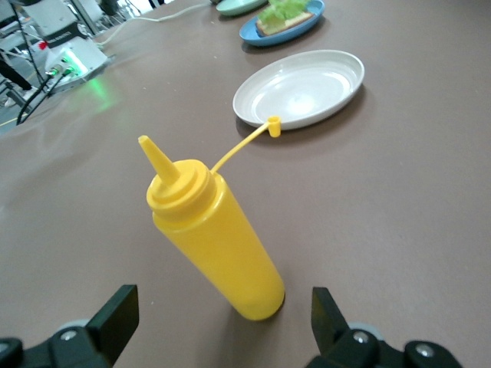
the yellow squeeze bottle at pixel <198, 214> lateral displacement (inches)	left: 0.6
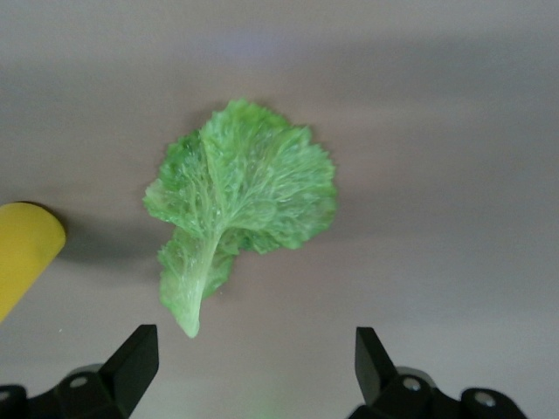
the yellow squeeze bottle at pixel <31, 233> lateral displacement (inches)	left: 5.9
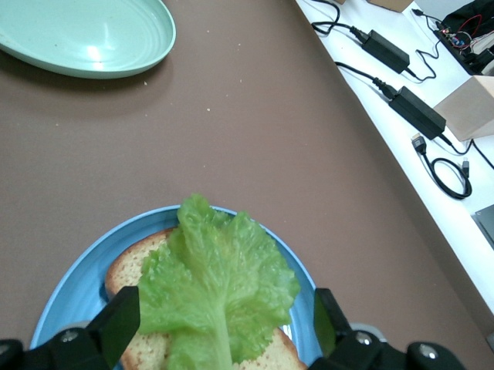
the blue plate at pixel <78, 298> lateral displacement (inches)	left: 3.7
